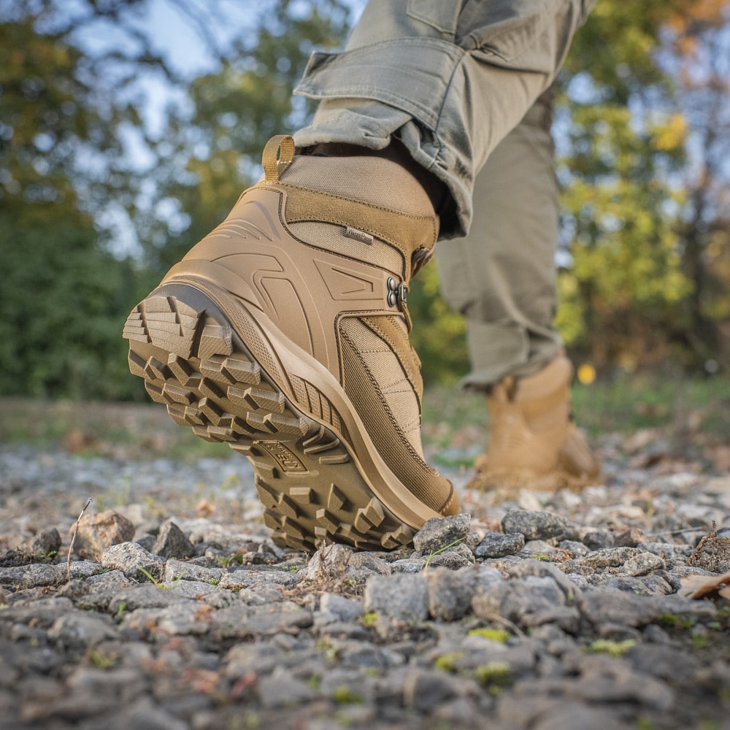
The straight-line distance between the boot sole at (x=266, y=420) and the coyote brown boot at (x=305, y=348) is 6 centimetres.
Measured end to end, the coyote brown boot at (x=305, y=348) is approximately 29 centimetres.
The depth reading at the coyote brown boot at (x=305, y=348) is 75 centimetres.
